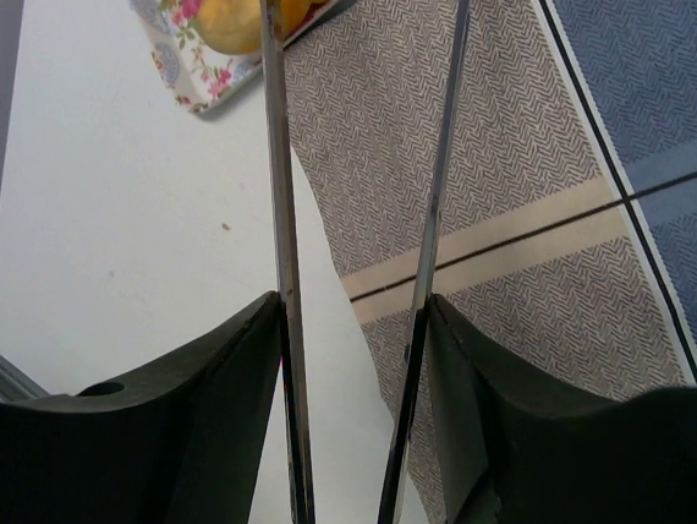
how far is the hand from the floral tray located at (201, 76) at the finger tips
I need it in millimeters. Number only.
227
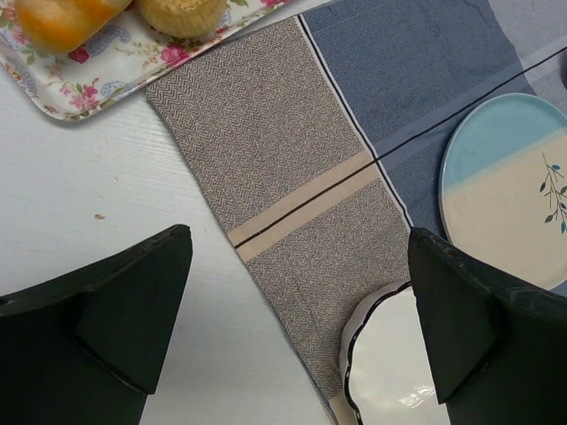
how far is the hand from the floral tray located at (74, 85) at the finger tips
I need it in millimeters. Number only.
236
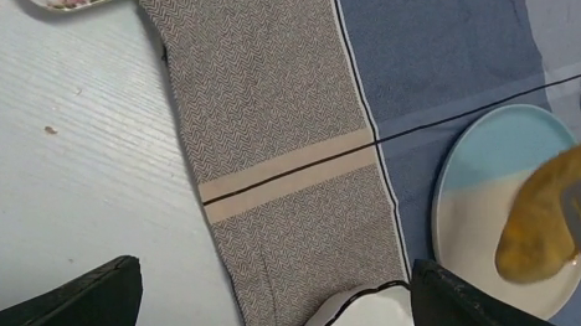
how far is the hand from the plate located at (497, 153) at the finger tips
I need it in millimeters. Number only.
357
